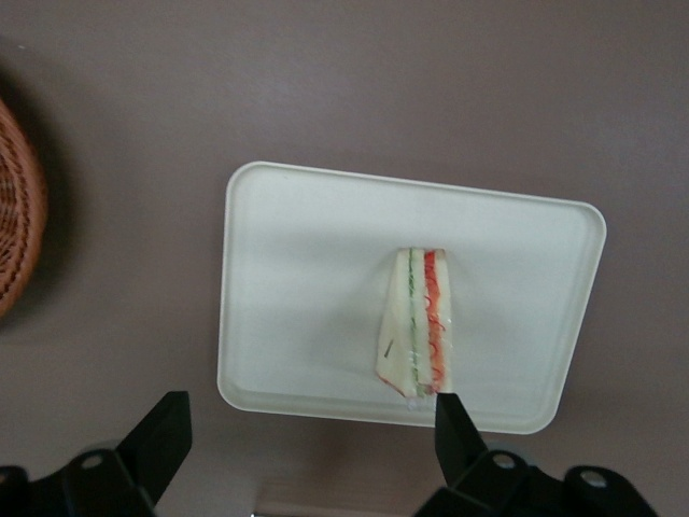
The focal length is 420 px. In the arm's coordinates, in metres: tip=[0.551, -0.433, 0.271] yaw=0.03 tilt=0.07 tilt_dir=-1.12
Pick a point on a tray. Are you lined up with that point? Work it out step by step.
Tray: at (312, 269)
Going straight down, the gripper lands at: (326, 256)
Error right in the picture ≈ -0.014 m
Error up in the picture ≈ -0.014 m
Picture right, in the arm's axes = (cos(yaw), sin(yaw)) = (cos(0.03), sin(0.03)) = (1.000, 0.030)
Picture up, in the arm's axes = (-sin(yaw), cos(yaw)) = (-0.030, 1.000)
Move = error right × picture right + error up × picture up = -0.014 × (1.000, 0.030) + (-0.014) × (-0.030, 1.000) = (-0.014, -0.014) m
Target = tip + move = (0.551, -0.433) + (-0.014, -0.014) = (0.537, -0.447) m
Distance to move = √((-0.014)² + (-0.014)²) = 0.01980 m
Lined up (within 0.02 m)? 0.01980 < 0.02, so yes
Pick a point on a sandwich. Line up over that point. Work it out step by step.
Sandwich: at (418, 323)
Going straight down, the gripper lands at: (326, 256)
Error right in the picture ≈ 0.083 m
Error up in the picture ≈ -0.049 m
Picture right, in the arm's axes = (cos(yaw), sin(yaw)) = (cos(0.03), sin(0.03)) = (1.000, 0.030)
Picture up, in the arm's axes = (-sin(yaw), cos(yaw)) = (-0.030, 1.000)
Move = error right × picture right + error up × picture up = 0.083 × (1.000, 0.030) + (-0.049) × (-0.030, 1.000) = (0.084, -0.047) m
Target = tip + move = (0.551, -0.433) + (0.084, -0.047) = (0.635, -0.480) m
Distance to move = √(0.084² + (-0.047)²) = 0.096 m
Already lined up (within 0.02 m)? 0.096 ≥ 0.02, so no
